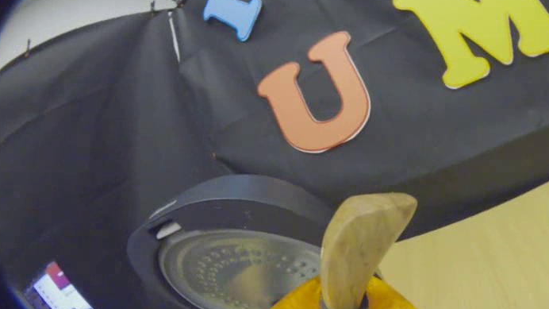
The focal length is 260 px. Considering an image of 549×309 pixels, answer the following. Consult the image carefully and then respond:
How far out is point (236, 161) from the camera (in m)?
0.92

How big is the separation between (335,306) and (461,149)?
23.74 inches

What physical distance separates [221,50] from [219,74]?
0.330 ft

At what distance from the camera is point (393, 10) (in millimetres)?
514

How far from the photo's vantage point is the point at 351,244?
0.289 feet

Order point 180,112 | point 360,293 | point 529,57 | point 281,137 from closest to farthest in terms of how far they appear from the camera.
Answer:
1. point 360,293
2. point 529,57
3. point 281,137
4. point 180,112

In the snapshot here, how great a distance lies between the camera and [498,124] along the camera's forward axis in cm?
44.2

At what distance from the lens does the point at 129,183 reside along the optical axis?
31.17 inches

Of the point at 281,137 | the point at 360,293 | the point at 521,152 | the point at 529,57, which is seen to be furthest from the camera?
the point at 281,137

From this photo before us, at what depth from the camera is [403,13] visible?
1.645ft

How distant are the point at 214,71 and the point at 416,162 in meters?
0.76

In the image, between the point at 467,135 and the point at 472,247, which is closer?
the point at 472,247

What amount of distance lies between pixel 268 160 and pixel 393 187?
400mm

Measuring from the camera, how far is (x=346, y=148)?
0.69 meters

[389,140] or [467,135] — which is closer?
[467,135]

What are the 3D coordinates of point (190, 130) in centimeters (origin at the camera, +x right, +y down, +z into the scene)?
(-32.5, -10.6, 95.8)

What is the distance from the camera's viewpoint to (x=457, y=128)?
0.51 m

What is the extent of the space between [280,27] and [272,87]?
21.6 cm

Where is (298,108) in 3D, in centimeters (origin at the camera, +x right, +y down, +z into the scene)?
(6.6, -15.1, 74.1)

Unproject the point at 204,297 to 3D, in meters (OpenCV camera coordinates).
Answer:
(-0.080, 0.155, 0.219)

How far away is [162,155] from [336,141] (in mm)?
611

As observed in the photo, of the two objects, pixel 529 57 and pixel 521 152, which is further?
pixel 521 152

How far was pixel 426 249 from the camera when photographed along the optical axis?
0.51 metres
